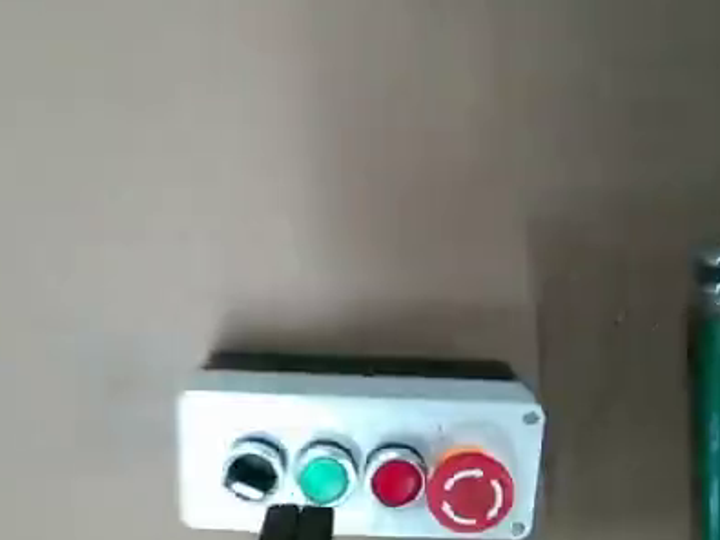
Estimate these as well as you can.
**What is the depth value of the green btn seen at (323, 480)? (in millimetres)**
The depth is 326 millimetres.

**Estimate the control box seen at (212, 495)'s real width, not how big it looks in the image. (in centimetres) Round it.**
That'd be about 10 centimetres.

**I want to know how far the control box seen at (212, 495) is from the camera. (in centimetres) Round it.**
That's 34 centimetres.

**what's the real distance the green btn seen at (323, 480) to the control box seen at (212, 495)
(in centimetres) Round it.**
approx 6 centimetres

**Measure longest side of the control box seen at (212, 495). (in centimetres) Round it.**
Roughly 17 centimetres at its longest.

